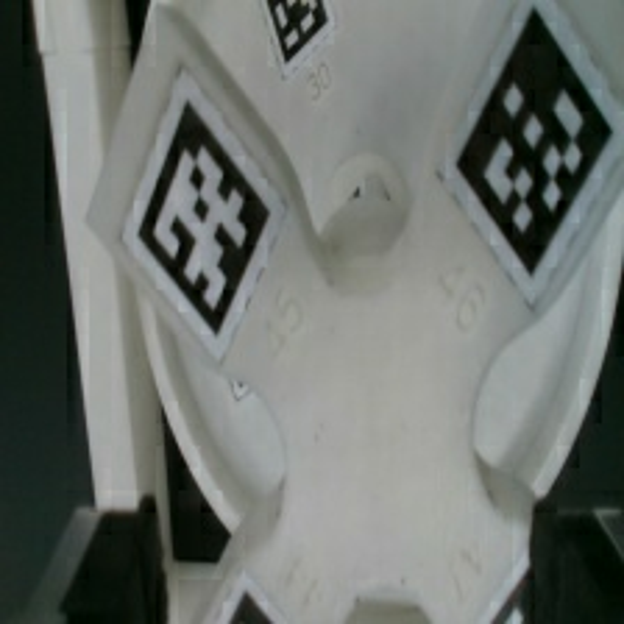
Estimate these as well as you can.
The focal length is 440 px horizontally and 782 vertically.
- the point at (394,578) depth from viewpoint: 3.8 in.
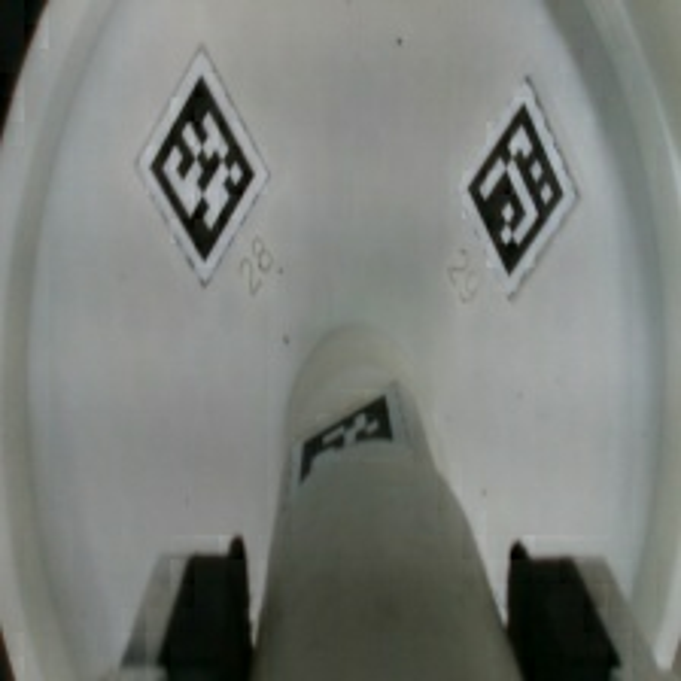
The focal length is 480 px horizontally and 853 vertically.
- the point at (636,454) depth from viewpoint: 5.8 in.
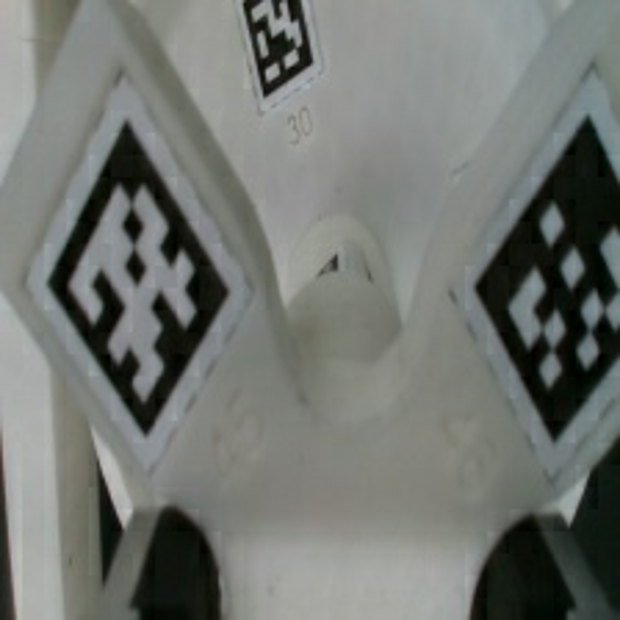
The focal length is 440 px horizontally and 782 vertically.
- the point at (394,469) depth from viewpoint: 2.6 in.
